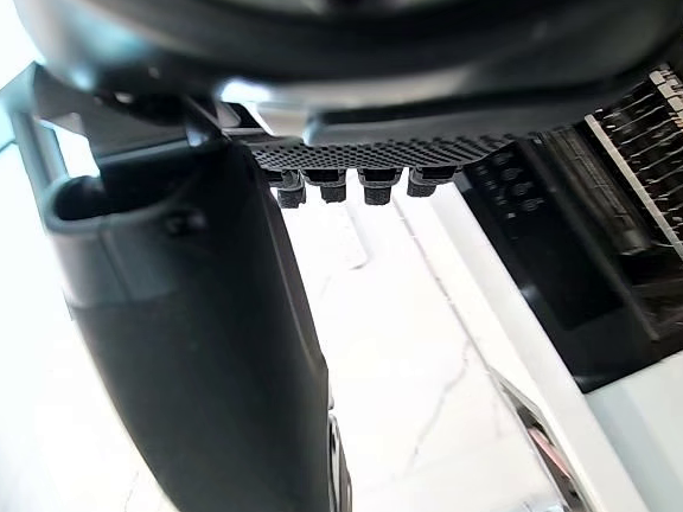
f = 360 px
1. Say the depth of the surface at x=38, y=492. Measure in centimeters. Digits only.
111
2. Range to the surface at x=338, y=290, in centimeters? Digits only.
104
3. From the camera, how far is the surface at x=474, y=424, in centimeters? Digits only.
90
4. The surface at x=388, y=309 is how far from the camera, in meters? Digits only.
1.00
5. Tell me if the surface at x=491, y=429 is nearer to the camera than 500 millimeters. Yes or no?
no
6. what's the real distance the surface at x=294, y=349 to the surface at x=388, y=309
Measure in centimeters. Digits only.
96
